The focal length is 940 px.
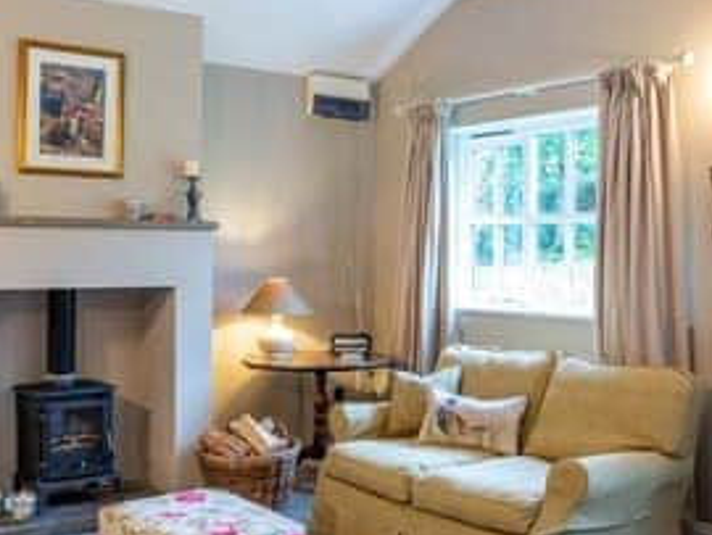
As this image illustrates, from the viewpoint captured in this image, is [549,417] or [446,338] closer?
[549,417]

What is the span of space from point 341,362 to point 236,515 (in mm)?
1949

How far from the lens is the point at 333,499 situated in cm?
427

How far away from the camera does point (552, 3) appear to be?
15.8 ft

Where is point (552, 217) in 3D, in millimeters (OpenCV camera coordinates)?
(1068, -272, 5062)

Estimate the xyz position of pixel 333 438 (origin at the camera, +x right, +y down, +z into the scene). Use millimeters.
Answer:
(-105, 830, 4552)

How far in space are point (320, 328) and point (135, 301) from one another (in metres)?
1.22

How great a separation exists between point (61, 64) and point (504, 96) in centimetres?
231

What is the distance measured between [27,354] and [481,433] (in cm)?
234

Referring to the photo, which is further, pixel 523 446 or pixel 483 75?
pixel 483 75

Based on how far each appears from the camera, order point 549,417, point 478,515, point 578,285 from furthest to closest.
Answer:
point 578,285
point 549,417
point 478,515

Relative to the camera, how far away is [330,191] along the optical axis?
5887mm

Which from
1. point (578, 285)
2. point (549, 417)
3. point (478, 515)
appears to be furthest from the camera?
point (578, 285)

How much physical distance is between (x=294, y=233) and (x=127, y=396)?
4.56ft

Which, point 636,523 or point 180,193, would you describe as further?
point 180,193

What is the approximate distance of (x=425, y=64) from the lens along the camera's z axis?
5.64 meters

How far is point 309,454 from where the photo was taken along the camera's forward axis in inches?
220

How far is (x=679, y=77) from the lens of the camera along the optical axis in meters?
4.20

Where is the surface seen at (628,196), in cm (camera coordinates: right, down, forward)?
(127, -33, 432)

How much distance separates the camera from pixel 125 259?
4719 millimetres

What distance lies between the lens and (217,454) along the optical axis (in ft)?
15.7

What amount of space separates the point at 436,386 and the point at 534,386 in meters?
0.47

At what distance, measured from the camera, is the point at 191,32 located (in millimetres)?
4988
